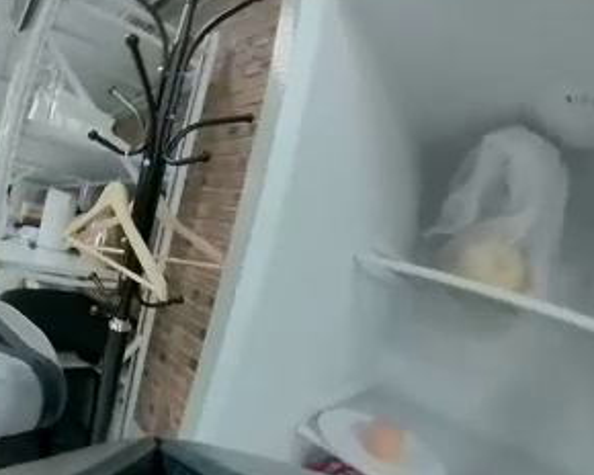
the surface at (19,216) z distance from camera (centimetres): 172.9
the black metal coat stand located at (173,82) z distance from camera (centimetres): 57.2
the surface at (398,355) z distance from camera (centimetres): 55.2
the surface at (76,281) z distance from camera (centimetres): 79.4
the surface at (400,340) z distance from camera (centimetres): 55.8
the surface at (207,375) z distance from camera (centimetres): 22.7
